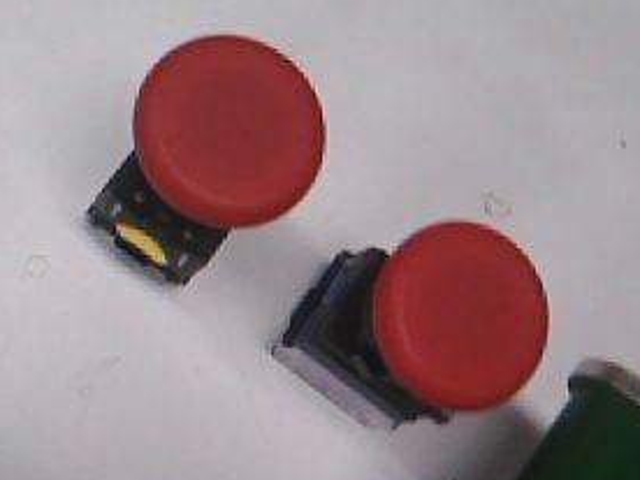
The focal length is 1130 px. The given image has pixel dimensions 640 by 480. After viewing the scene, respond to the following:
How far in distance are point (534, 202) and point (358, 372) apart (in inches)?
3.72

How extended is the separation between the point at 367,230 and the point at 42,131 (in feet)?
0.293

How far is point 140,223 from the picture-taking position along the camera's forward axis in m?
0.252

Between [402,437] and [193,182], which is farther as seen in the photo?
[402,437]

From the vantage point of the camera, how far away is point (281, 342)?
28.3cm

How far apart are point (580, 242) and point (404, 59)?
7.4 centimetres

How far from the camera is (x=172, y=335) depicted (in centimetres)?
28.9

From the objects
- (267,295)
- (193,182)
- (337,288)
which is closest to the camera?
(193,182)

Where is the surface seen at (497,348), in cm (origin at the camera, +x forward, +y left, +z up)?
(23.3, -3.7, -2.2)

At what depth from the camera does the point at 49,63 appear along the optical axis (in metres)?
0.293

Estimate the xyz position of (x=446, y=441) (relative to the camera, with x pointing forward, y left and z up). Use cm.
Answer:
(30.6, -3.4, -5.5)

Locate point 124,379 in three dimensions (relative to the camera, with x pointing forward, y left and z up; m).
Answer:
(0.283, 0.049, -0.035)

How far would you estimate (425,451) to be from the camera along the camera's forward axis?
0.997 feet

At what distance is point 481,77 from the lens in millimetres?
330

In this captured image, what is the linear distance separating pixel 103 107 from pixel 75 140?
0.038ft

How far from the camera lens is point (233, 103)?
22.6 cm

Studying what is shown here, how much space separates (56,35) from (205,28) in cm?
3.9

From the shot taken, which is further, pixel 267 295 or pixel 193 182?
pixel 267 295

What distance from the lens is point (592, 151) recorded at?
0.337m

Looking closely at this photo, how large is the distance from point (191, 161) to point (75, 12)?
0.096m

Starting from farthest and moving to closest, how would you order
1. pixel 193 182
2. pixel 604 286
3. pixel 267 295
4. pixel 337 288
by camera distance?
pixel 604 286, pixel 267 295, pixel 337 288, pixel 193 182

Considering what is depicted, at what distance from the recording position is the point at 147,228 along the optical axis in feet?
0.829
